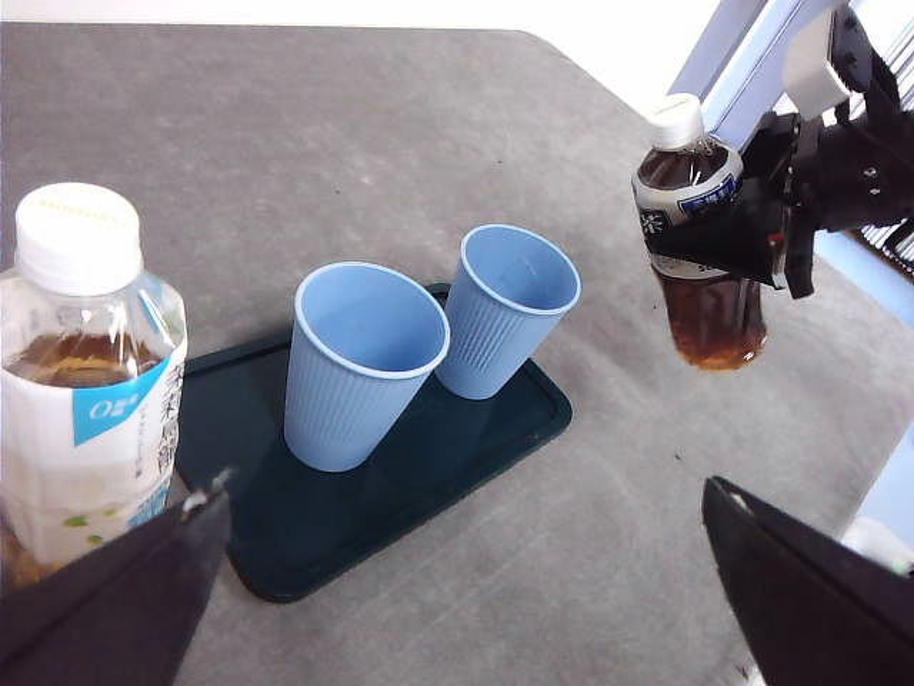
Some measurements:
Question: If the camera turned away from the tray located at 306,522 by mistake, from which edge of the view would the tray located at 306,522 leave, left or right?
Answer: Left.

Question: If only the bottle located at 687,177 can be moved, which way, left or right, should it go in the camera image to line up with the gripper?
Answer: Left.

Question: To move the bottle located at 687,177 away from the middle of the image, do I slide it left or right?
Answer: Right.

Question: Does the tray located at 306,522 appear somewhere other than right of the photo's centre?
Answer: Yes.

